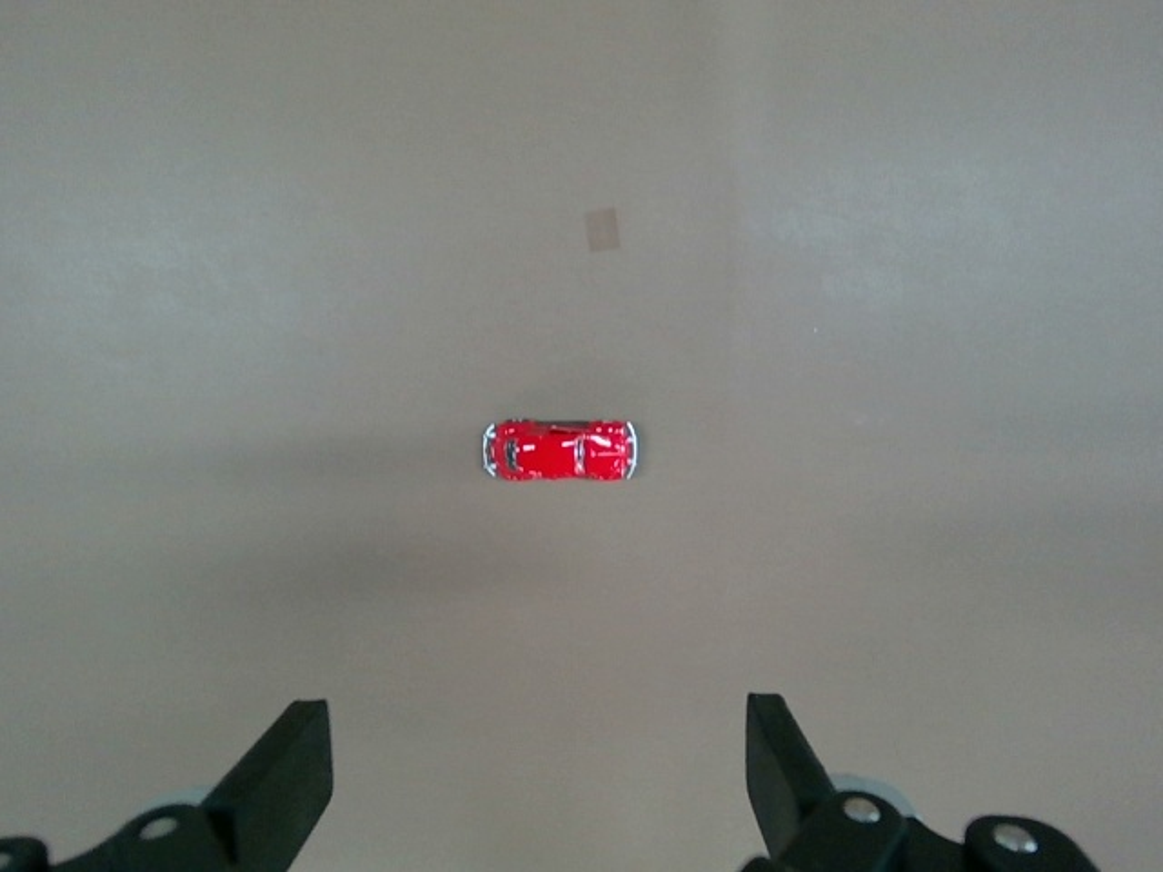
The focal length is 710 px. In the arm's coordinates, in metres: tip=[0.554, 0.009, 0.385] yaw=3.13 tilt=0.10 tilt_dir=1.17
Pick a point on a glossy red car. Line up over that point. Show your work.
Glossy red car: pixel (522, 449)
Spot straight below the gripper: (592, 437)
Error right in the picture: about -0.053 m
Error up in the picture: about -0.009 m
Picture right, in the arm's axes = (cos(yaw), sin(yaw)) = (cos(3.13), sin(3.13)) = (-1.000, 0.012)
Picture up, in the arm's axes = (-sin(yaw), cos(yaw)) = (-0.012, -1.000)
Move = error right * picture right + error up * picture up = -0.053 * (-1.000, 0.012) + (-0.009) * (-0.012, -1.000) = (0.053, 0.008) m
Goal = tip + move = (0.554, 0.009) + (0.053, 0.008) = (0.607, 0.017) m
Length of the move = sqrt(0.053^2 + 0.008^2) = 0.054 m
Lined up to begin with (within 0.02 m)? 0.054 >= 0.02, so no
